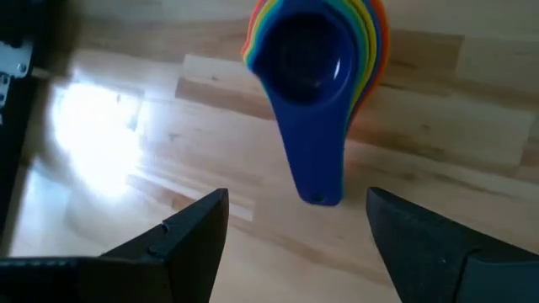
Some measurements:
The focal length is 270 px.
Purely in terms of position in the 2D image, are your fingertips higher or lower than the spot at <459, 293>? higher
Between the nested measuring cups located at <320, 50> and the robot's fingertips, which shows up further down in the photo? the robot's fingertips
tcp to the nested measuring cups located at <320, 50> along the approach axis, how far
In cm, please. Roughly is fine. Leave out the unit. 6
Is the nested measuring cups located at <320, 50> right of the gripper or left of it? right
